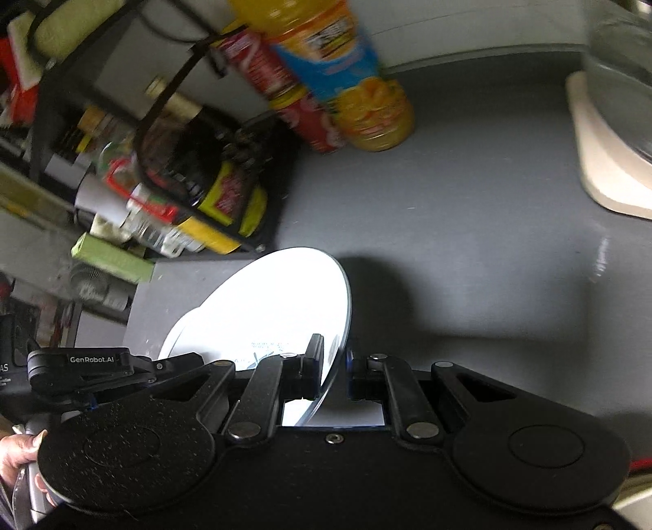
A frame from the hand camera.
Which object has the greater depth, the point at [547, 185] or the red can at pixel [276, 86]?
red can at pixel [276, 86]
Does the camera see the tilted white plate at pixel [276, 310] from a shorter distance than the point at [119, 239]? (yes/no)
Yes
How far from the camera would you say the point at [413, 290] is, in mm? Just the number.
239
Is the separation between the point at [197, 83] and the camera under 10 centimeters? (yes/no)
No
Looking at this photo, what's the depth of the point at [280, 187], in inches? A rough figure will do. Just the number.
14
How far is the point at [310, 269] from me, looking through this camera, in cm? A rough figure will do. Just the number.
18
